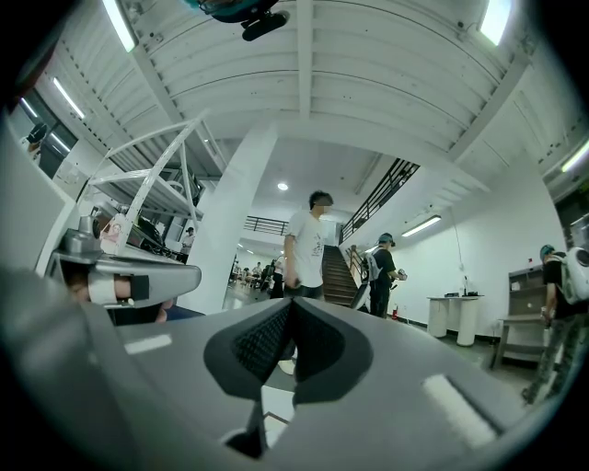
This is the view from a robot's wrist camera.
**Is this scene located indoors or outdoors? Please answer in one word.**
Indoors

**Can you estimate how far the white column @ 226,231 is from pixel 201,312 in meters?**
~0.59 meters

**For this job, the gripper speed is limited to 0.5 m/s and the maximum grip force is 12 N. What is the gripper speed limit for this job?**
0.5 m/s

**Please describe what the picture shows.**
The picture shows a wide-angle view past a dark gripper into a large white-walled room with a staircase, where several people are standing, some of them wearing backpacks.

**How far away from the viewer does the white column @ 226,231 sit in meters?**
~0.95 meters

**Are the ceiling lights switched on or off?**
The ceiling lights are switched on.

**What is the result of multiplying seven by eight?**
Seven multiplied by eight equals fifty-six.

